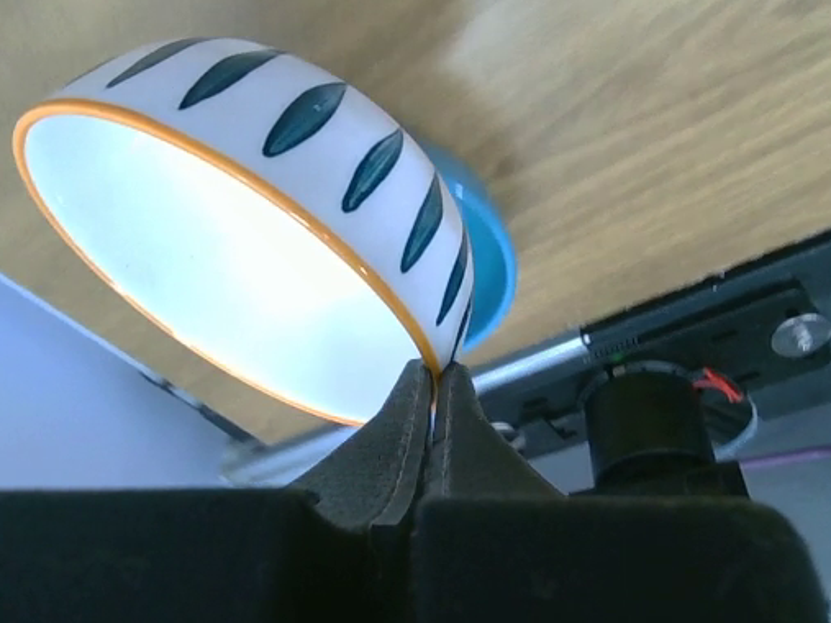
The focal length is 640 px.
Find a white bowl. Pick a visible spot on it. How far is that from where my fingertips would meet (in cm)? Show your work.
Where the fingertips would meet: pixel (439, 374), depth ≈ 14.9 cm
White bowl: pixel (259, 245), depth ≈ 19.2 cm
Ahead = object depth - fingertip depth = 19.2 - 14.9 = 4.3 cm
Right of the fingertips ≈ -5.5 cm
Down from the fingertips ≈ -3.3 cm
Distance = √(ahead² + right² + down²) = √(4.3² + (-5.5)² + (-3.3)²) = 7.7 cm
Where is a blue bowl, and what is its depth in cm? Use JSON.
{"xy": [489, 236], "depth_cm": 24.9}
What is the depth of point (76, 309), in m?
0.338
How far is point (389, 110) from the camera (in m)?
0.252
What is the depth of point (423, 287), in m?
0.128
